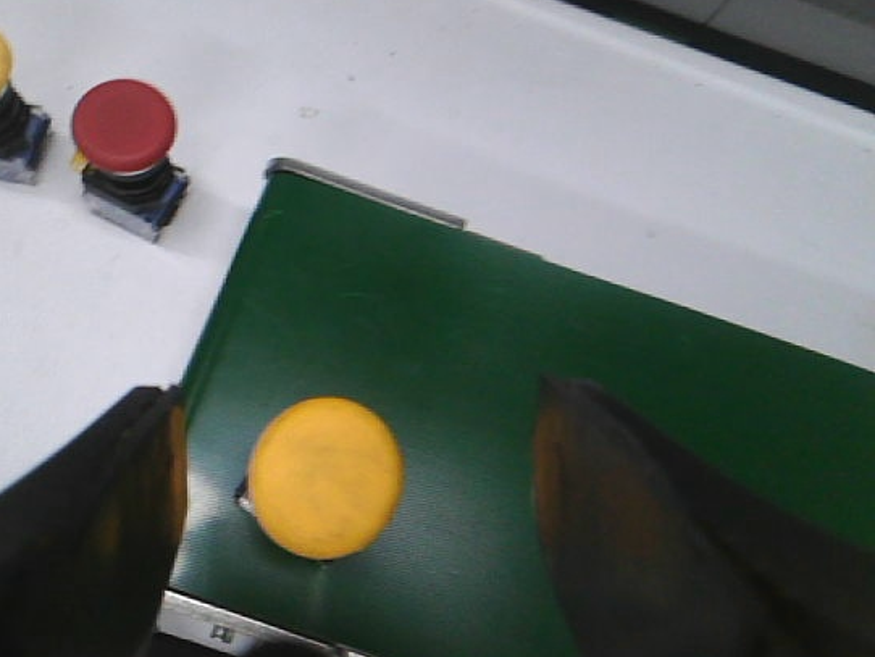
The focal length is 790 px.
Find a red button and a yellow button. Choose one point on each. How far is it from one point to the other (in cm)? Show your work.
Red button: at (123, 121), depth: about 29.6 cm
Yellow button: at (328, 465), depth: about 20.4 cm
Offset across the image: about 13.1 cm
Depth offset = 29.6 - 20.4 = 9.2 cm
Straight-line distance = sqrt(offset across the image^2 + depth offset^2) = sqrt(13.1^2 + 9.2^2) = 16.0 cm
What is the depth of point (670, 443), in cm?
9.6
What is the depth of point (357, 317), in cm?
28.6
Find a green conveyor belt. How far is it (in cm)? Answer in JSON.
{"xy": [367, 302], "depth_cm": 28.9}
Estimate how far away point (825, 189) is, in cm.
40.9
